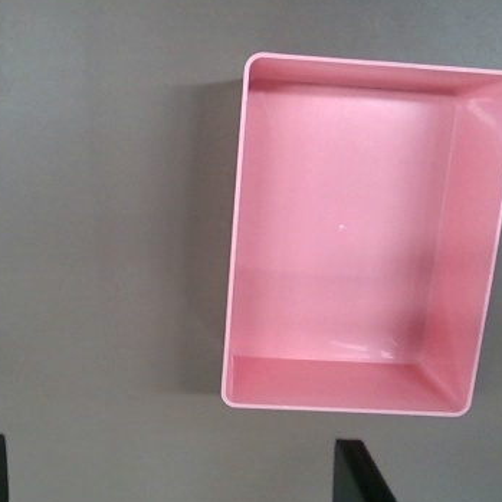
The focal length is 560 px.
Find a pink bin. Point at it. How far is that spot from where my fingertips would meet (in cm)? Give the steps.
Where the fingertips would meet: pixel (175, 449), depth: about 16.4 cm
Pink bin: pixel (373, 164), depth: about 57.8 cm
Forward = object depth - fingertip depth = 57.8 - 16.4 = 41.4 cm
Right of the fingertips: about 17.8 cm
Down from the fingertips: about -14.5 cm
Distance = sqrt(forward^2 + right^2 + down^2) = sqrt(41.4^2 + 17.8^2 + (-14.5)^2) = 47.3 cm
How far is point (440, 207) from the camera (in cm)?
58.8
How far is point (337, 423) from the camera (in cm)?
63.8
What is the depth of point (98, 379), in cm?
62.1
